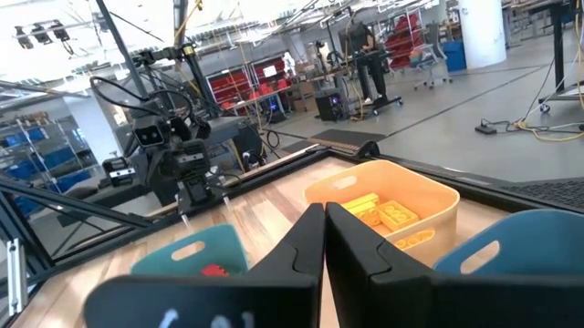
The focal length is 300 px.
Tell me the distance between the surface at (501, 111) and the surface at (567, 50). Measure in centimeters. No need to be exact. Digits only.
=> 96
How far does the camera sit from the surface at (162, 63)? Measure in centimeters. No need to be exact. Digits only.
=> 134
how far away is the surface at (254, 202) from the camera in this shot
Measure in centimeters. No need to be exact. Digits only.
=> 69
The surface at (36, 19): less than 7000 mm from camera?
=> Yes
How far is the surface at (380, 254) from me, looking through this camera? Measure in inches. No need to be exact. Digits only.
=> 3
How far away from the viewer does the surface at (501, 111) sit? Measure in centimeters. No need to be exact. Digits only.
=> 314
